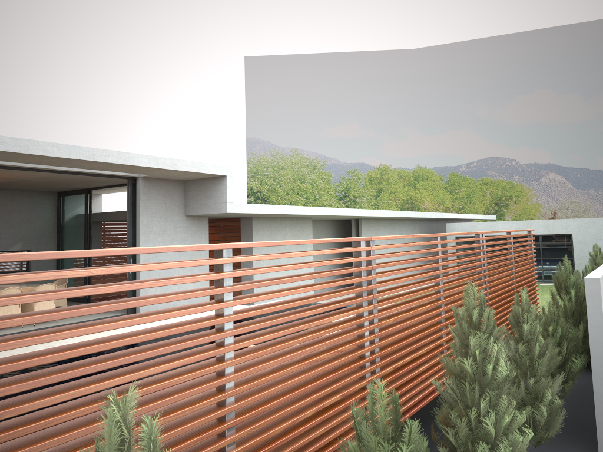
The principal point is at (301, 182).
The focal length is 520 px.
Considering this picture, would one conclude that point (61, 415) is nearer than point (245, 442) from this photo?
Yes

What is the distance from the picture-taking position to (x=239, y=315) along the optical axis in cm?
314

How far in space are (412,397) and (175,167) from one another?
778 centimetres

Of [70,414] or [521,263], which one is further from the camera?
[521,263]

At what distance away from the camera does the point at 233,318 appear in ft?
10.2

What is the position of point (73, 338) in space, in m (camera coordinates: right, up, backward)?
(-4.17, -2.86, -9.51)

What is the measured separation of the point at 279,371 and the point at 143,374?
1139 millimetres

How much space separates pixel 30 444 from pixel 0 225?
46.8 feet

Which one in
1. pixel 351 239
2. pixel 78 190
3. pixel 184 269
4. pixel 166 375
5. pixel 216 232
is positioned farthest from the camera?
pixel 216 232

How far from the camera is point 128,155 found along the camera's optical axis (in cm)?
1049

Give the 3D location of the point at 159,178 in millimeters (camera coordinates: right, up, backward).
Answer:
(-3534, 107, -12931)

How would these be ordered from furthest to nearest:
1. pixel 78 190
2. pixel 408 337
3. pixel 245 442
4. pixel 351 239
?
pixel 78 190 > pixel 408 337 > pixel 351 239 > pixel 245 442

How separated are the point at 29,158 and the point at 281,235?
29.7 ft

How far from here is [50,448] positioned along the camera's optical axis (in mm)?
2139

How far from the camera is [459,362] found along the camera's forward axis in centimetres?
459

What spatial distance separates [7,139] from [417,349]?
721 centimetres

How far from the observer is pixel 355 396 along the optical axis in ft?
13.9

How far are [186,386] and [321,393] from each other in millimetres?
1287

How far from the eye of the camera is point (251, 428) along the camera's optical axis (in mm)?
3147

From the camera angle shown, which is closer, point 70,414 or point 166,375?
point 70,414

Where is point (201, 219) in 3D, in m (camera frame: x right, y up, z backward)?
(-2.70, -1.01, -14.08)

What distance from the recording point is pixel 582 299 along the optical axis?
341 inches

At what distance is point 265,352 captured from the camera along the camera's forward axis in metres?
3.32
